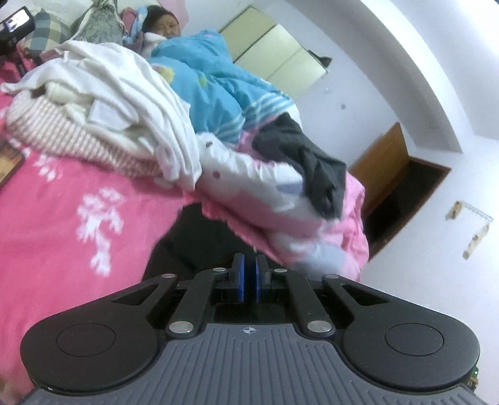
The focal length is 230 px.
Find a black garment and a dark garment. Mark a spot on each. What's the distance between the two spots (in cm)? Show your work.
Black garment: pixel (281, 141), depth ≈ 59.2 cm
Dark garment: pixel (198, 244), depth ≈ 39.6 cm
Difference across the image ≈ 29.0 cm
Depth difference = 59.2 - 39.6 = 19.6 cm
Distance = √(difference across the image² + depth difference²) = √(29.0² + 19.6²) = 35.0 cm
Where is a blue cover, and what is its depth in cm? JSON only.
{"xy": [229, 100], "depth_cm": 63.6}
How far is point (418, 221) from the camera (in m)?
1.833
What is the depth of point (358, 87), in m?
2.279
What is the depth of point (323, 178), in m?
0.586
